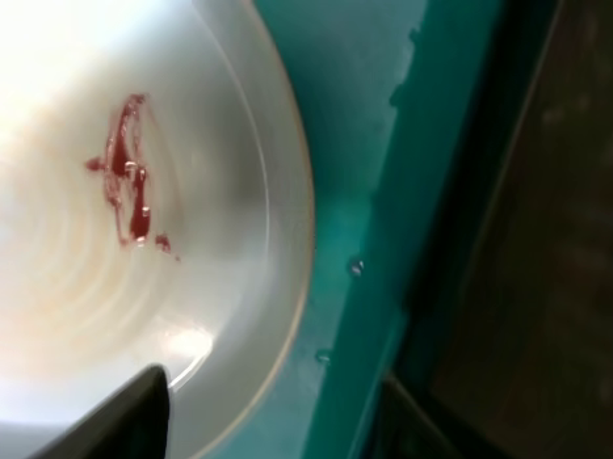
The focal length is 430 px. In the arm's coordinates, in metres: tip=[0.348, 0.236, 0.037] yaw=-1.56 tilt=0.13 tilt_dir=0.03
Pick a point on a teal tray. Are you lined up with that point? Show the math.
Teal tray: at (385, 57)
Going straight down, the gripper lands at: (272, 324)
Gap right in the picture ≈ 0.029 m
Gap up in the picture ≈ 0.073 m
Picture right, in the arm's axes = (cos(yaw), sin(yaw)) = (cos(-1.56), sin(-1.56)) = (0.011, -1.000)
Picture up, in the arm's axes = (-sin(yaw), cos(yaw)) = (1.000, 0.011)
Move = gap right × picture right + gap up × picture up = 0.029 × (0.011, -1.000) + 0.073 × (1.000, 0.011) = (0.073, -0.028) m
Target = tip + move = (0.348, 0.236) + (0.073, -0.028) = (0.421, 0.208) m
Length of the move = √(0.073² + (-0.028)²) = 0.078 m
Lined up (within 0.02 m)? 0.078 ≥ 0.02, so no
